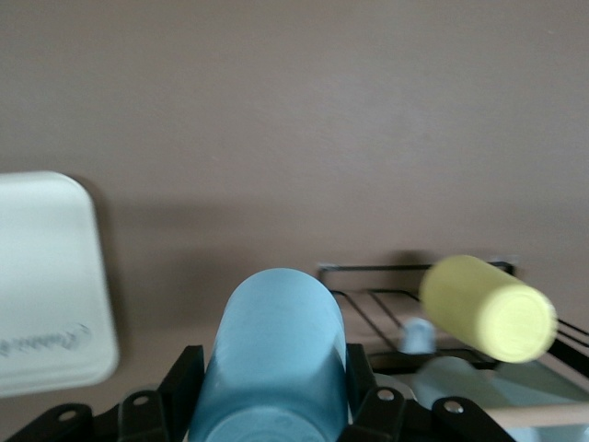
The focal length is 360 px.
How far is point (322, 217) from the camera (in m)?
0.39
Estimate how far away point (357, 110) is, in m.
0.37
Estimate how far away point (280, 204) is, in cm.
37.8
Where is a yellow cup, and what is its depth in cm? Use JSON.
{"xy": [487, 308], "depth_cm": 26.5}
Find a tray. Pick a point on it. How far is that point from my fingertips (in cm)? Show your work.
Where the fingertips would meet: at (275, 359), depth ~ 16.4 cm
Tray: at (47, 286), depth ~ 36.0 cm
Ahead = object depth - fingertip depth = 36.0 - 16.4 = 19.6 cm
Right of the fingertips ~ -24.5 cm
Down from the fingertips ~ 0.1 cm
Straight-line distance = sqrt(ahead**2 + right**2 + down**2) = sqrt(19.6**2 + (-24.5)**2 + 0.1**2) = 31.4 cm
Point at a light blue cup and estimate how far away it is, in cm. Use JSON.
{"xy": [271, 360], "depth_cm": 12.5}
